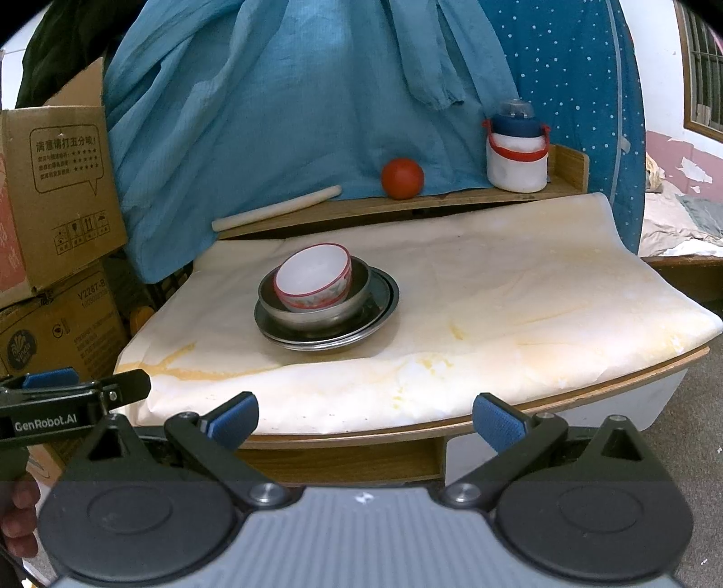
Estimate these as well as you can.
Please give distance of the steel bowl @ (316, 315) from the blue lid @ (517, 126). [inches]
17.4
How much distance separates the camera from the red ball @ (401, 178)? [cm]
51.8
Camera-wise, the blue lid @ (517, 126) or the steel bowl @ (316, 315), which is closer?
steel bowl
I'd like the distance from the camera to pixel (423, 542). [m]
0.043
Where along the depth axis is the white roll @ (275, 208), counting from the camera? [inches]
21.6
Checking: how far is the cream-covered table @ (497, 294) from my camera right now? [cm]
40.0
